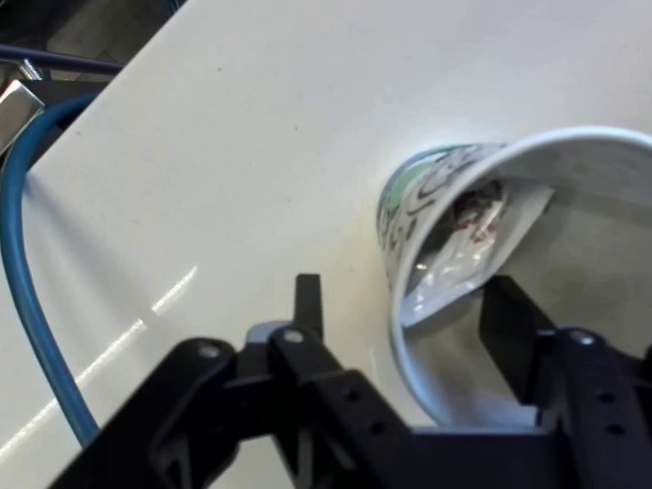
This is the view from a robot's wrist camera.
Of the two, the wrapped packet at <480, 236> and the cup at <630, 280>, which is closest to the camera?
Answer: the wrapped packet
Work out how far pixel <112, 349> is from the camera's viewpoint. Round it.
Answer: 10 inches
What's the depth to pixel <201, 183>? Round it.
Answer: 9 inches
Report the point-to-point distance between pixel <343, 25> and the wrapped packet at <480, 236>. Round it.
Answer: 5 inches
How far does the camera sit from pixel <384, 130>? Round it.
Answer: 9 inches
